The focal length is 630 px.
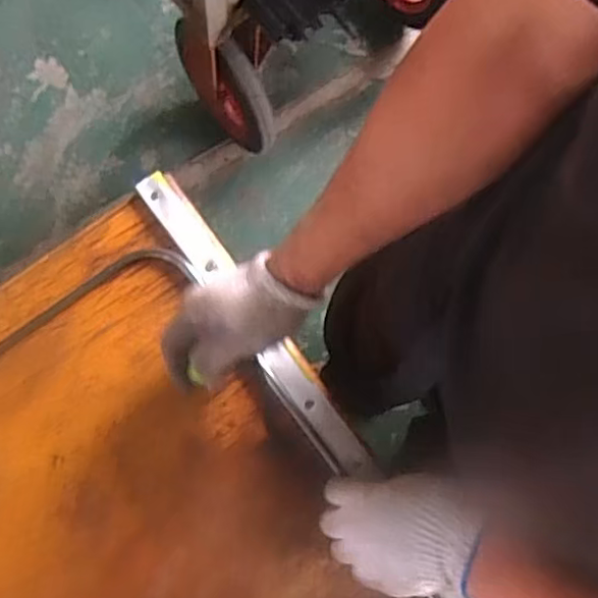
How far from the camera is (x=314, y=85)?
1585mm

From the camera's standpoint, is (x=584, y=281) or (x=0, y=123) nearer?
(x=584, y=281)

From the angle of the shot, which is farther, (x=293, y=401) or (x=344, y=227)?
(x=293, y=401)

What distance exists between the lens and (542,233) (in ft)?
1.14

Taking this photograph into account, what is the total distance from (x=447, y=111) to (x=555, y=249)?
135 mm

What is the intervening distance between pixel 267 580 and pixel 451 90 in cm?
45.4

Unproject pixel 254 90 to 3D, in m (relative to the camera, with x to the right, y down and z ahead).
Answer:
(-0.091, -0.402, 1.274)

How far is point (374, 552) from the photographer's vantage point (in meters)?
0.51

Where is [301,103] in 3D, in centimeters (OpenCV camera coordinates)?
(0.0, -45.8, 155.9)

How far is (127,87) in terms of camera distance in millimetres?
1574

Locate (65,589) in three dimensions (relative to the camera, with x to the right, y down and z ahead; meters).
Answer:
(-0.224, 0.280, 0.569)

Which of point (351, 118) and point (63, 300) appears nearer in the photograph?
point (63, 300)

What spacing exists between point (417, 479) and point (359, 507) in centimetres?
5.5

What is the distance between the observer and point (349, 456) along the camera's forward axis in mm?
618

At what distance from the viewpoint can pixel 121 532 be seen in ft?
1.93

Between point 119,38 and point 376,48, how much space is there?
0.62 m

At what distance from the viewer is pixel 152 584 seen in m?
0.58

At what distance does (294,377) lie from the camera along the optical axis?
626mm

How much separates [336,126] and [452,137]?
1158 mm

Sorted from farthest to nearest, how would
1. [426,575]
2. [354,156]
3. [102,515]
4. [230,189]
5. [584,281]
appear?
[230,189], [102,515], [426,575], [354,156], [584,281]

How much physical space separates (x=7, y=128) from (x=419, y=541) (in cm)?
140.2

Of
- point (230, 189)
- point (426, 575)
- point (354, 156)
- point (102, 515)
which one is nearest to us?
point (354, 156)

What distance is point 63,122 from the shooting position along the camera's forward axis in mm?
1525
